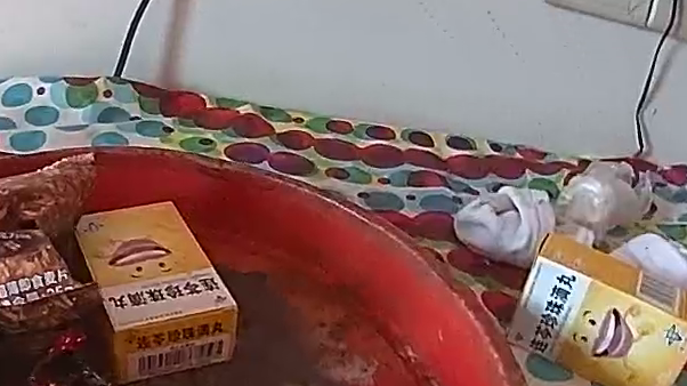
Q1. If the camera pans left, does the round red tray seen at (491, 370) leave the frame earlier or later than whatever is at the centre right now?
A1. earlier

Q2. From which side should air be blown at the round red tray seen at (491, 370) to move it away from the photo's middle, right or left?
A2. left

